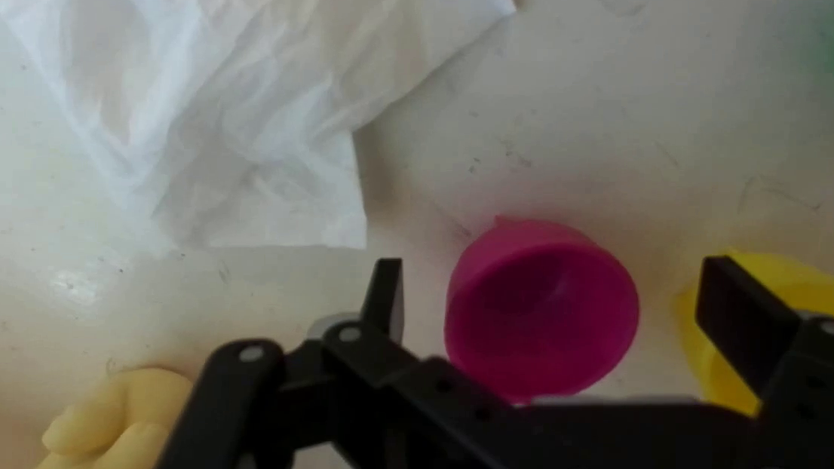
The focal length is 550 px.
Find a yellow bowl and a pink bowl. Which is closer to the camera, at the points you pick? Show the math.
Yellow bowl: pixel (813, 291), depth: about 17.4 cm
Pink bowl: pixel (541, 296), depth: about 19.6 cm
Compare the depths: 17.4 < 19.6
Closer to the camera: yellow bowl
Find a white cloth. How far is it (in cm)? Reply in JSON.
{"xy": [226, 42], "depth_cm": 12.9}
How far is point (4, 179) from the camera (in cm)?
15.9
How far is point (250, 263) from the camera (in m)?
0.180
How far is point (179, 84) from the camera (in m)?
0.131
